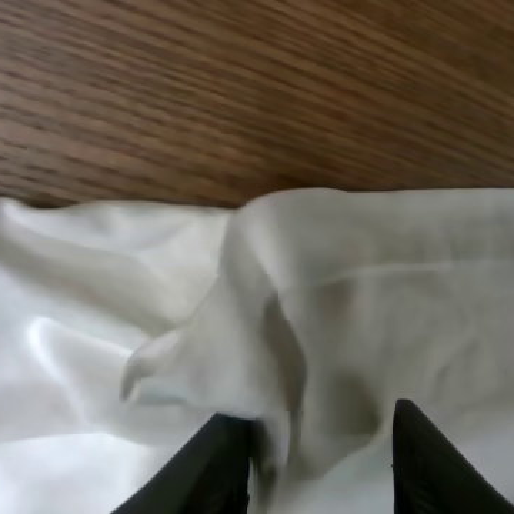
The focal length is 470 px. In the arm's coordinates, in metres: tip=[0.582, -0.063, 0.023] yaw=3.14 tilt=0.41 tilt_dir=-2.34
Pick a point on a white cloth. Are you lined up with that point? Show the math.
White cloth: at (503, 306)
Spot straight below the gripper: (300, 385)
Offset right in the image ~ 0.062 m
Offset up in the image ~ 0.014 m
Image right, in the arm's axes = (cos(yaw), sin(yaw)) = (cos(3.14), sin(3.14)) = (-1.000, 0.002)
Image up, in the arm's axes = (-sin(yaw), cos(yaw)) = (-0.002, -1.000)
Move = offset right * image right + offset up * image up = 0.062 * (-1.000, 0.002) + 0.014 * (-0.002, -1.000) = (-0.062, -0.014) m
Target = tip + move = (0.582, -0.063) + (-0.062, -0.014) = (0.520, -0.077) m
Distance to move = sqrt((-0.062)**2 + (-0.014)**2) = 0.064 m
Lined up (within 0.02 m)? 0.064 >= 0.02, so no
